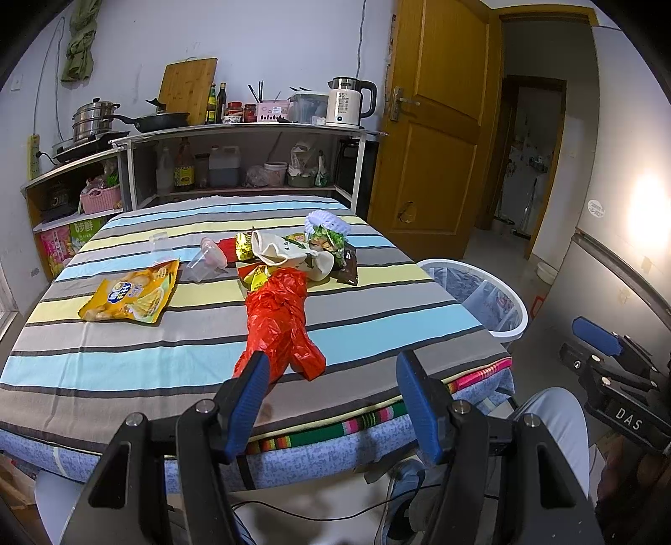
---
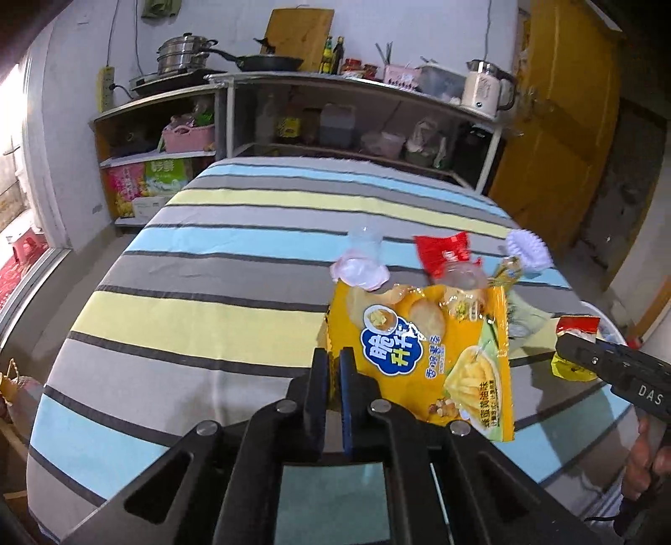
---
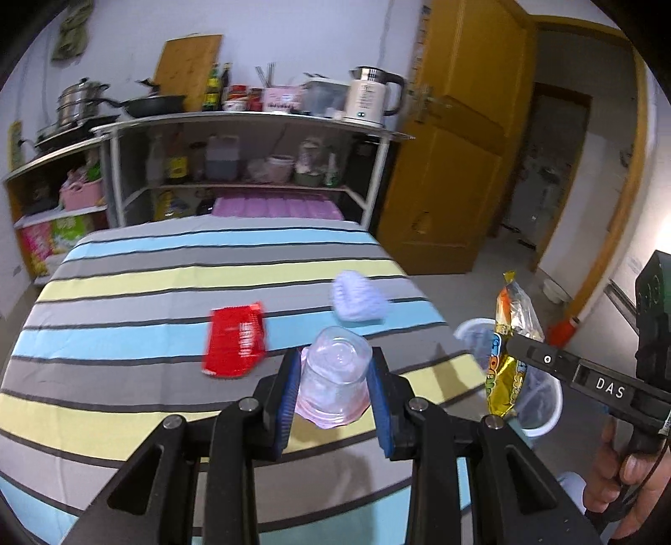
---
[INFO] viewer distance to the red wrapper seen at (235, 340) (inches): 9.4
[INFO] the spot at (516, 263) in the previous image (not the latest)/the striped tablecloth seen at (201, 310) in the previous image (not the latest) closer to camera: striped tablecloth seen at (201, 310) in the previous image (not the latest)
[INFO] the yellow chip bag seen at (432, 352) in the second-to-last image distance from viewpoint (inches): 5.5
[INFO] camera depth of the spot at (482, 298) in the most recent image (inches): 54.4
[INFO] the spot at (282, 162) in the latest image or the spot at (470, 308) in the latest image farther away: spot at (470, 308) in the latest image
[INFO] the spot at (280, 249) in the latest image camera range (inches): 15.4
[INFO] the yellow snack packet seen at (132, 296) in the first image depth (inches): 8.8
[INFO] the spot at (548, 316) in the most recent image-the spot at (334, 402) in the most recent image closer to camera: spot at (334, 402) in the most recent image
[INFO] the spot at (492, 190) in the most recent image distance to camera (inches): 47.7
